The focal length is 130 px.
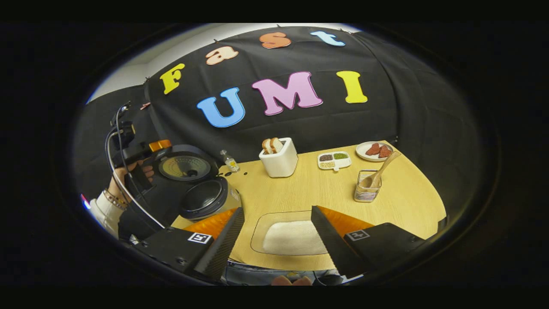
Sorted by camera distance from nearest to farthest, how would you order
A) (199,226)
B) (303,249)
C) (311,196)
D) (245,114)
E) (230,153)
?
(199,226) < (303,249) < (311,196) < (245,114) < (230,153)

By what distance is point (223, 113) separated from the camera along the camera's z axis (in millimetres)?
763

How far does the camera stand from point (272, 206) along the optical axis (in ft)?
1.61

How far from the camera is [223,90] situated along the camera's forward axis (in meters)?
0.64

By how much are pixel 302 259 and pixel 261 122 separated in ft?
2.69

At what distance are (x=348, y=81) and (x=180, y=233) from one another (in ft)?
3.02

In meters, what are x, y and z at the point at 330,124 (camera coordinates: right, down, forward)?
(0.344, -0.287, 0.720)

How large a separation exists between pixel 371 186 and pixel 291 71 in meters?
0.74

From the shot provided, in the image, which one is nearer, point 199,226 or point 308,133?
point 199,226

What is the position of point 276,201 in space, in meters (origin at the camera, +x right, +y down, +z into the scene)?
(0.008, 0.169, 0.507)

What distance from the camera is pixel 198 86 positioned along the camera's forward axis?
0.61m

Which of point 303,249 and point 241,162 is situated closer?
point 303,249

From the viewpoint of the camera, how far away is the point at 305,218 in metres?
0.38

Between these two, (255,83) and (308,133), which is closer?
(255,83)

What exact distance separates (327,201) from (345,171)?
19.5 cm

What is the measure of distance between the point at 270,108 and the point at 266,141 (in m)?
0.28

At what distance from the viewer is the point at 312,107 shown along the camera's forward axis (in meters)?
0.67

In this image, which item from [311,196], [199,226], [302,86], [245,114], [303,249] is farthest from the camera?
[245,114]

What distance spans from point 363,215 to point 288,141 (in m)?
0.51

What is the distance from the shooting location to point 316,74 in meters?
0.52

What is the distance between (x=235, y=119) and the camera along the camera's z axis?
78.4 cm

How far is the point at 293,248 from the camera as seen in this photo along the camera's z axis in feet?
0.96

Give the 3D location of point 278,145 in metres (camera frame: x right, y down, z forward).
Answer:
(0.015, -0.098, 0.590)
